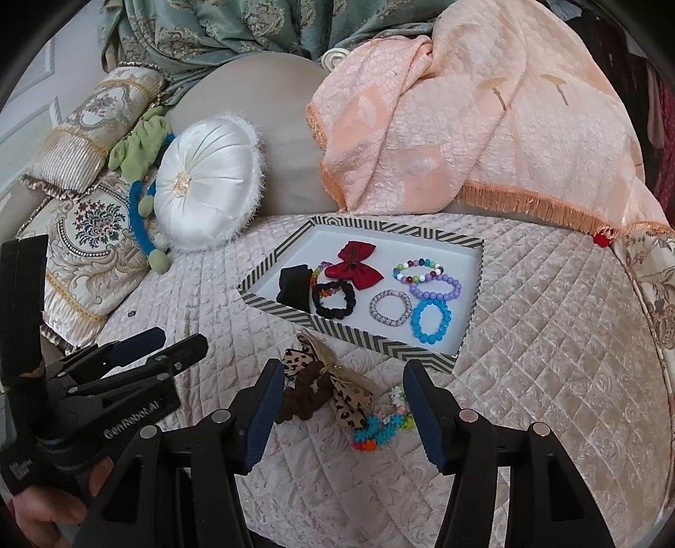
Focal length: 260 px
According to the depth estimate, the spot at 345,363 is 296 millimetres from the camera.
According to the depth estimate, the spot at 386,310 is 340 millimetres from the camera.
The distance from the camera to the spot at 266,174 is 618 millimetres.
